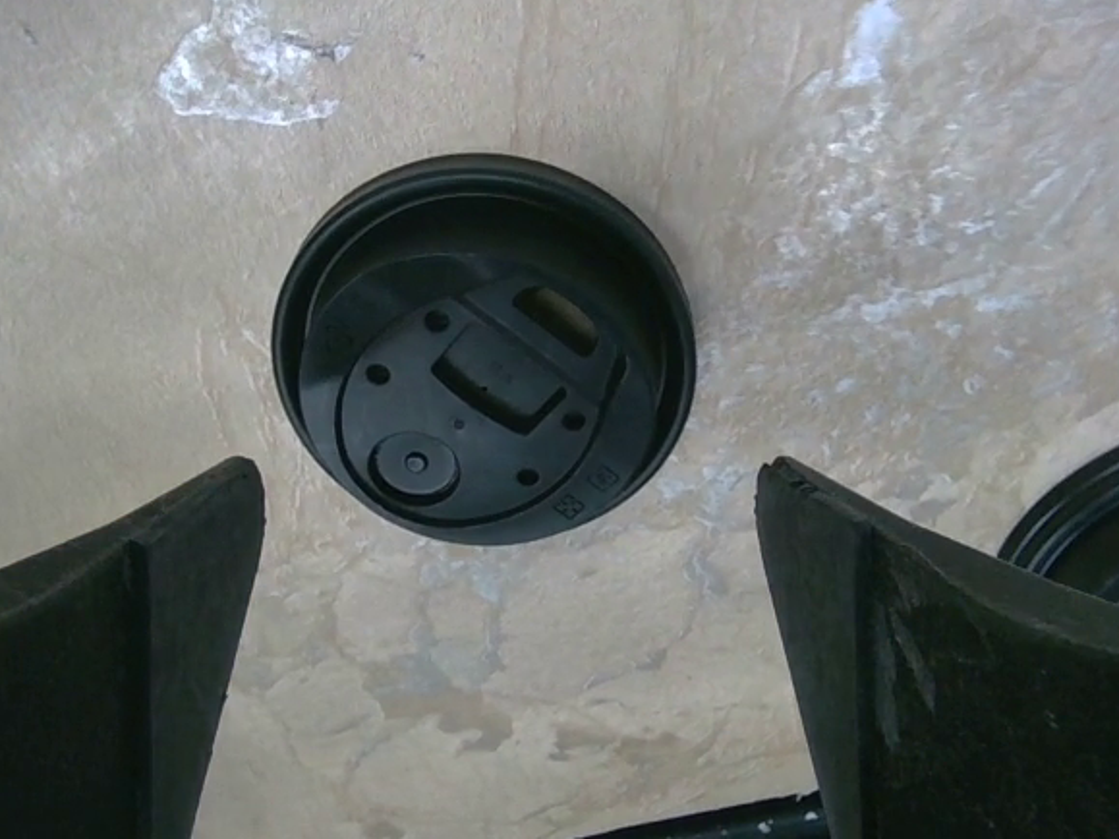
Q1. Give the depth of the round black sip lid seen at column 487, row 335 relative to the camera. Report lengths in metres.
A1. 0.161 m or so.

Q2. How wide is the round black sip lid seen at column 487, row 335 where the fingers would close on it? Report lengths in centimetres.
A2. Close to 8.6 cm.

